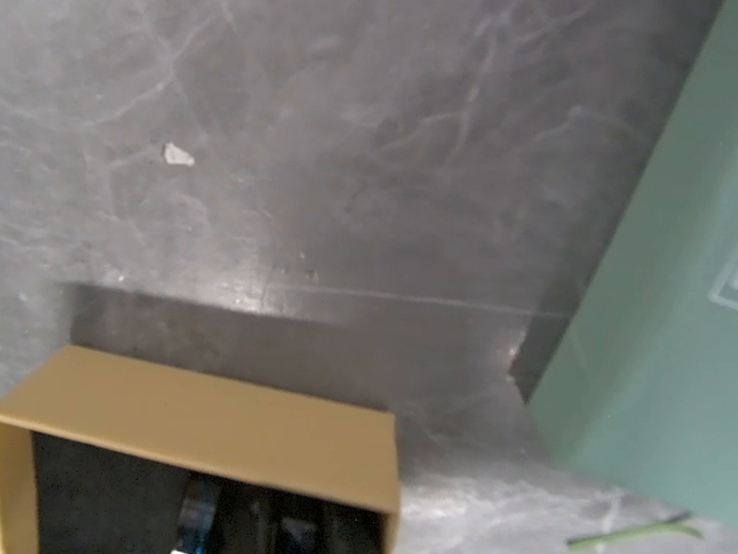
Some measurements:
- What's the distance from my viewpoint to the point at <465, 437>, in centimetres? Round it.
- 11 centimetres
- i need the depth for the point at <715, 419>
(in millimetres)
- 88 millimetres
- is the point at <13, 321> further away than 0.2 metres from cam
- no
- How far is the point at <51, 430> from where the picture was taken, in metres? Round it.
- 0.08 metres
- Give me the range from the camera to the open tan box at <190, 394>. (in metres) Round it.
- 0.10 metres
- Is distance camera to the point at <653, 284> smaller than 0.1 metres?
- yes
